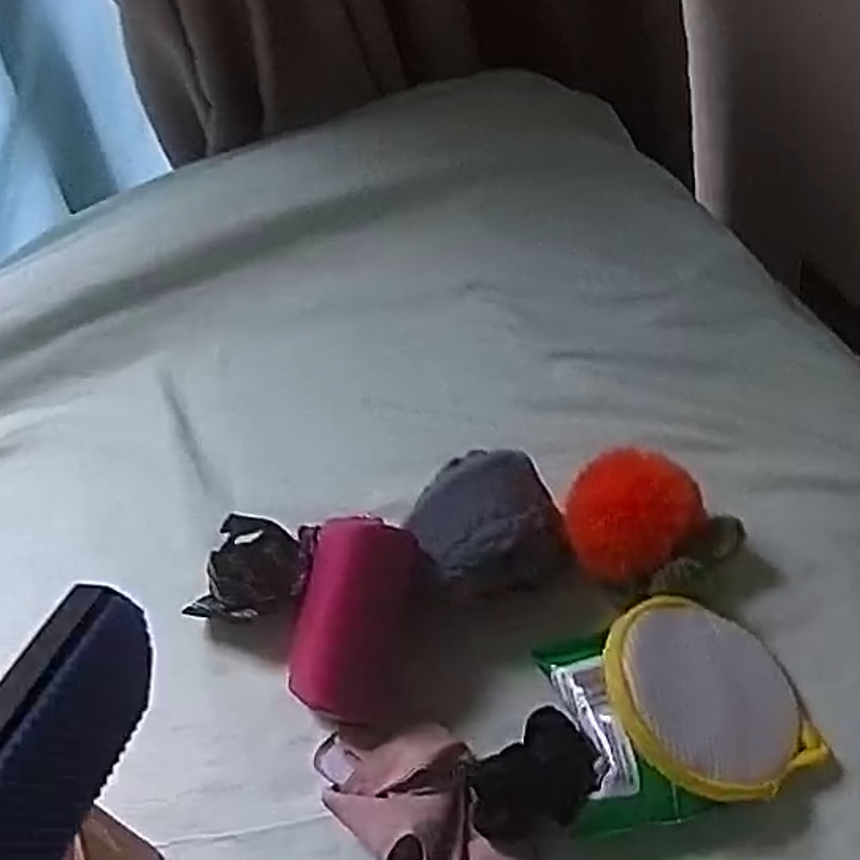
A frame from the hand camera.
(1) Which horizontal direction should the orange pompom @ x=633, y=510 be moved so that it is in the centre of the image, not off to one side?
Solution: left
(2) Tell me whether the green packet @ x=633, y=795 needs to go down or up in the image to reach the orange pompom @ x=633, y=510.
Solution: up
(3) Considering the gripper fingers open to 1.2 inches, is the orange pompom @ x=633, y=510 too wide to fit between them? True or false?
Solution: true
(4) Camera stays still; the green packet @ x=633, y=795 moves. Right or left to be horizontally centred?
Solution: left
